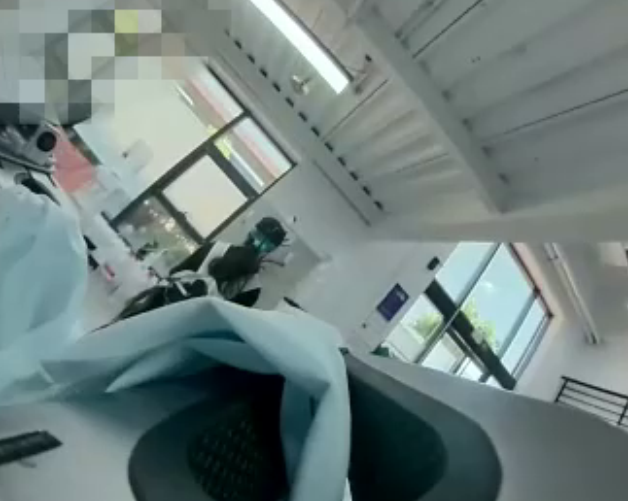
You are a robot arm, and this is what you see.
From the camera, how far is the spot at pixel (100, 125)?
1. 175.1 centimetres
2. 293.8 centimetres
2
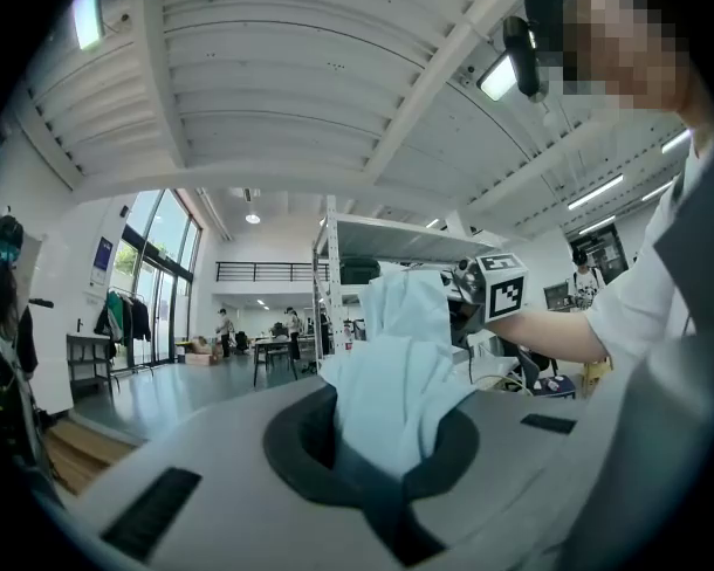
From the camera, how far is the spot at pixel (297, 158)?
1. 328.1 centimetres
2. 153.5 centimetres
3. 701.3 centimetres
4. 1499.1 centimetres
2
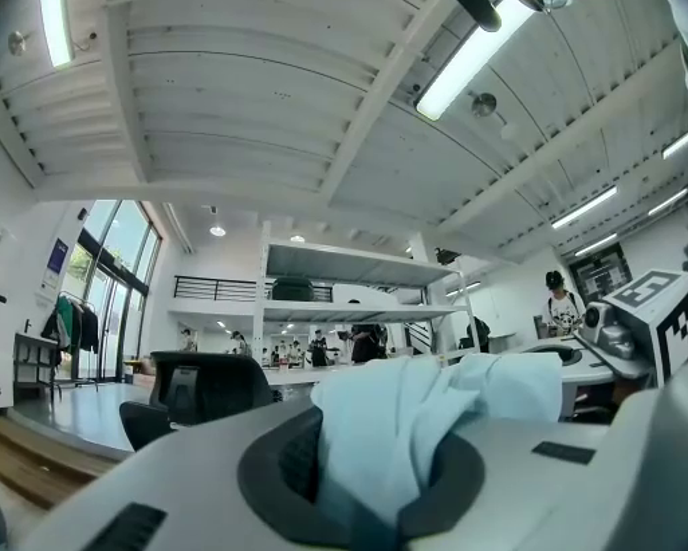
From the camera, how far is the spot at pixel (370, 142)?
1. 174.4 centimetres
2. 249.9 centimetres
1
